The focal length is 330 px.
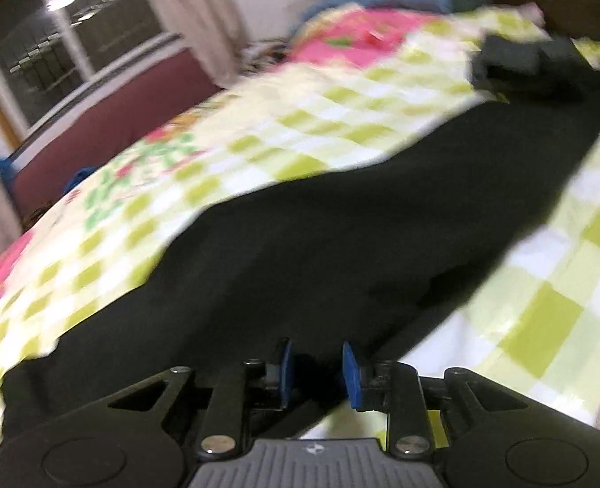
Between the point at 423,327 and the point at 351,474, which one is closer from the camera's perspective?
the point at 351,474

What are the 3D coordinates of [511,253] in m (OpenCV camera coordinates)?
(0.136, 0.004, 0.183)

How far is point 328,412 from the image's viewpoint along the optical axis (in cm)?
14.1

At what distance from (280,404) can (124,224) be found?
1.658 ft

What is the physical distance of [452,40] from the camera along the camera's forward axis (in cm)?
57.2

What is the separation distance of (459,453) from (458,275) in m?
0.140

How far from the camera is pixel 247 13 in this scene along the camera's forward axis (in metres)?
1.807

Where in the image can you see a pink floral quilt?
[338,45]

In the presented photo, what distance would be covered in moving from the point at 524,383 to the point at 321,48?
969mm

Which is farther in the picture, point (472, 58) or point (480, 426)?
point (472, 58)

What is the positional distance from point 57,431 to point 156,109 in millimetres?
2061

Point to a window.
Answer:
(46, 45)

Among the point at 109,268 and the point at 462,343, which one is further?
the point at 109,268

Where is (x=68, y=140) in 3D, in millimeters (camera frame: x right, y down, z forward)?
(-1416, -654, 1599)

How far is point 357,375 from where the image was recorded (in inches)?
3.87

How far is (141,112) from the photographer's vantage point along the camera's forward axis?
5.641 ft

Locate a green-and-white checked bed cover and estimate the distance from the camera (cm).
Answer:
(568, 316), 14.1 cm

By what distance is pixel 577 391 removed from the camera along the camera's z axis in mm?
110

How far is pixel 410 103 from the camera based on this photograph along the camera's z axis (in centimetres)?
48.0

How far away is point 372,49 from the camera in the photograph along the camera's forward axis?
0.716m
